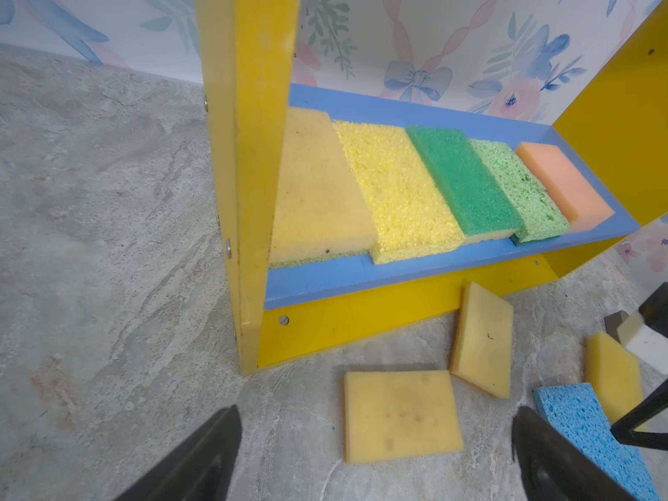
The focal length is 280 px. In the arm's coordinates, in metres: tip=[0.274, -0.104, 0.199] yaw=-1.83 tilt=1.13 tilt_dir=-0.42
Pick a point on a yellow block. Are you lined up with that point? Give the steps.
Yellow block: at (400, 406)
Going straight down, the gripper lands at: (296, 462)
Offset right in the image: about 0.087 m
Offset up in the image: about 0.041 m
Image right, in the arm's axes = (cos(yaw), sin(yaw)) = (cos(-1.83), sin(-1.83)) = (-0.256, -0.967)
Image up, in the arm's axes = (-sin(yaw), cos(yaw)) = (0.967, -0.256)
Move = offset right * image right + offset up * image up = 0.087 * (-0.256, -0.967) + 0.041 * (0.967, -0.256) = (0.017, -0.095) m
Goal = tip + move = (0.274, -0.104) + (0.017, -0.095) = (0.291, -0.199) m
Length of the move = sqrt(0.017^2 + (-0.095)^2) = 0.097 m
Lined up (within 0.02 m)? 0.097 >= 0.02, so no
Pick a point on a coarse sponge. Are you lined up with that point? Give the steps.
Coarse sponge: at (481, 208)
Going straight down, the gripper lands at: (296, 462)
Offset right in the image: about 0.104 m
Offset up in the image: about 0.156 m
Image right, in the arm's axes = (cos(yaw), sin(yaw)) = (cos(-1.83), sin(-1.83)) = (-0.256, -0.967)
Image up, in the arm's axes = (-sin(yaw), cos(yaw)) = (0.967, -0.256)
Move = offset right * image right + offset up * image up = 0.104 * (-0.256, -0.967) + 0.156 * (0.967, -0.256) = (0.124, -0.141) m
Goal = tip + move = (0.274, -0.104) + (0.124, -0.141) = (0.398, -0.245) m
Length of the move = sqrt(0.124^2 + (-0.141)^2) = 0.188 m
Lined up (within 0.02 m)? 0.188 >= 0.02, so no
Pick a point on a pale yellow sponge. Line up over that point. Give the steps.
Pale yellow sponge: at (414, 220)
Going straight down, the gripper lands at: (296, 462)
Offset right in the image: about 0.041 m
Offset up in the image: about 0.126 m
Image right, in the arm's axes = (cos(yaw), sin(yaw)) = (cos(-1.83), sin(-1.83)) = (-0.256, -0.967)
Image up, in the arm's axes = (-sin(yaw), cos(yaw)) = (0.967, -0.256)
Move = offset right * image right + offset up * image up = 0.041 * (-0.256, -0.967) + 0.126 * (0.967, -0.256) = (0.111, -0.072) m
Goal = tip + move = (0.274, -0.104) + (0.111, -0.072) = (0.385, -0.176) m
Length of the move = sqrt(0.111^2 + (-0.072)^2) = 0.132 m
Lined up before moving (within 0.02 m)? 0.132 >= 0.02, so no
